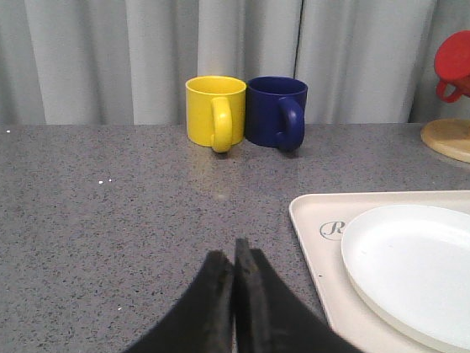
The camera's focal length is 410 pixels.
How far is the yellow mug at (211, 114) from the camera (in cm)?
59.7
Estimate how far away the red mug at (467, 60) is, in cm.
51.6
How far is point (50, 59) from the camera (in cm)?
60.9
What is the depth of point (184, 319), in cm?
8.1
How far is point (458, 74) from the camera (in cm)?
51.8
